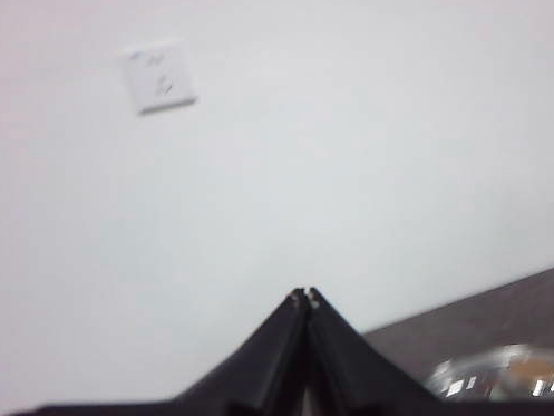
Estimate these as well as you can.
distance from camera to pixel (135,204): 794mm
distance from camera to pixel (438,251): 934mm
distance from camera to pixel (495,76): 885mm
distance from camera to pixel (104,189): 779mm
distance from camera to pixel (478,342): 814mm
